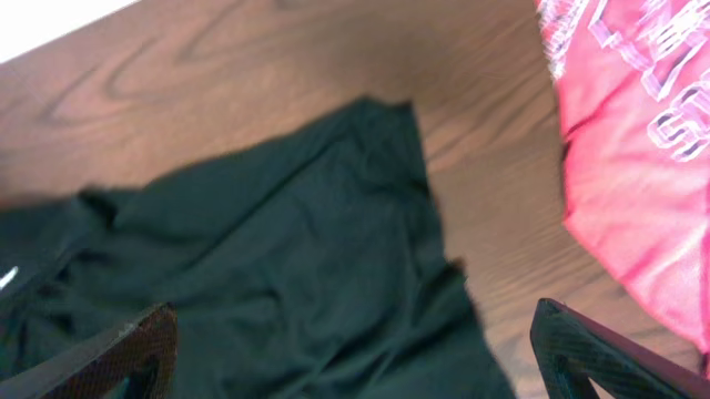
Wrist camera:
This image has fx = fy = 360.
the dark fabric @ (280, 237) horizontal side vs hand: left
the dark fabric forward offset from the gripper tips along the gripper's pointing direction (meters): 0.26
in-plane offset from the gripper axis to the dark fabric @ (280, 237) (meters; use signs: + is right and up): -0.08, -0.13
